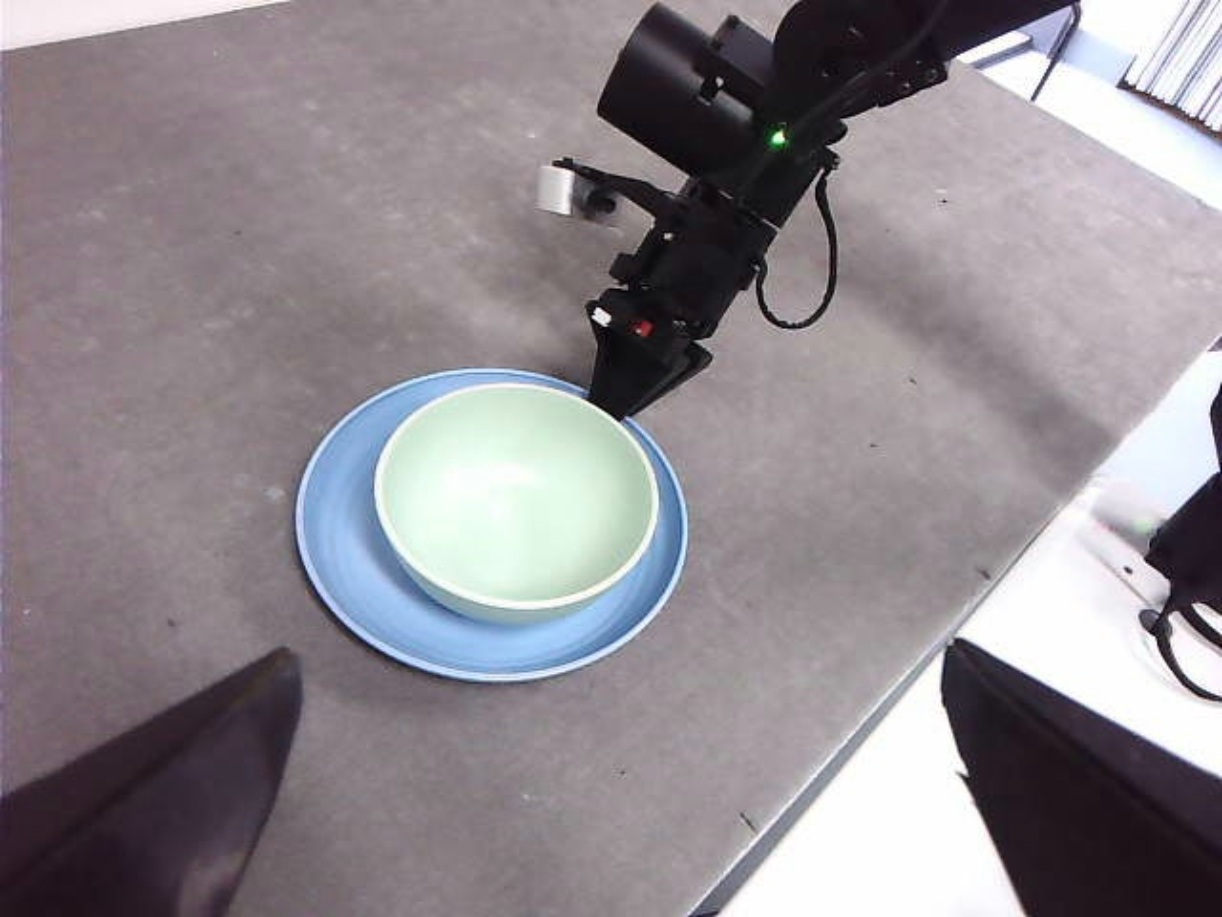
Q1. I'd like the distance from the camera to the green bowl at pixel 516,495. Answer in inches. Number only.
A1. 18.8

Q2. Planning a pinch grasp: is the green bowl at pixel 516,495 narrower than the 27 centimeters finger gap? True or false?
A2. true

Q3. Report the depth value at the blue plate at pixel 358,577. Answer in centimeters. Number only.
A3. 42.8

